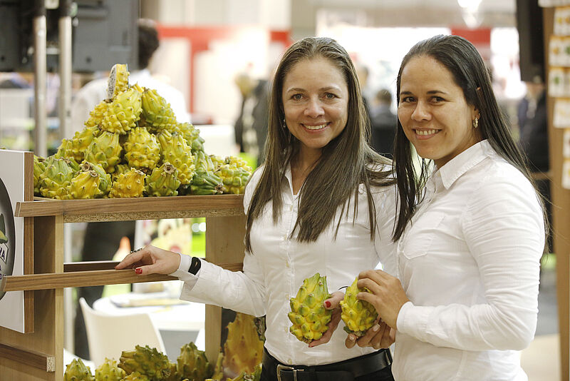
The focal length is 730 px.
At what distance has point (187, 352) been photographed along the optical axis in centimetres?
246

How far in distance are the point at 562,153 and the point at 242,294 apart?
9.38 ft

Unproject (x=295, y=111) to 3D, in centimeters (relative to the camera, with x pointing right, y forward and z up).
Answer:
(3, 205, 22)

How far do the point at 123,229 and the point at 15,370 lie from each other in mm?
2542

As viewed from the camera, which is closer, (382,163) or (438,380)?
(438,380)

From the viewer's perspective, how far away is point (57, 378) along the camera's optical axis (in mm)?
1950

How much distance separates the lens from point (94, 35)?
4188mm

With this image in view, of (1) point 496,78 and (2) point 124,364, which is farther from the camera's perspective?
(1) point 496,78

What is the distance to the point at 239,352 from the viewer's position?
96.9 inches

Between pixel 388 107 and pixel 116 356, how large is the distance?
5601 millimetres

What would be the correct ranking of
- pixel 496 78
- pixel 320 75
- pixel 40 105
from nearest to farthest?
pixel 320 75 < pixel 40 105 < pixel 496 78

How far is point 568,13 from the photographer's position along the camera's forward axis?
4191mm

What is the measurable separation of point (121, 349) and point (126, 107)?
1313mm

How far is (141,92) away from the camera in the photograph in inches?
87.1

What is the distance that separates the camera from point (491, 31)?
12992 millimetres

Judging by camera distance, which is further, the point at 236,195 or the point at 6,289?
the point at 236,195

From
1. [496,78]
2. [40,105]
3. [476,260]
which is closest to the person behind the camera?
[476,260]

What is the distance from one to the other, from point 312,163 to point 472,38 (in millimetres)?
11529

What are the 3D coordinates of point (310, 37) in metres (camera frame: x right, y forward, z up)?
(0.08, 2.16, 0.45)

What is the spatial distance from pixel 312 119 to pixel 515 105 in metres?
11.5

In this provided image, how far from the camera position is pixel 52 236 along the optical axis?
1.92 metres

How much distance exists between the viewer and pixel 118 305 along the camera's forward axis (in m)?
3.62

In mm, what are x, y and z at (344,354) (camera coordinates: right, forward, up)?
(165, 2020, -455)
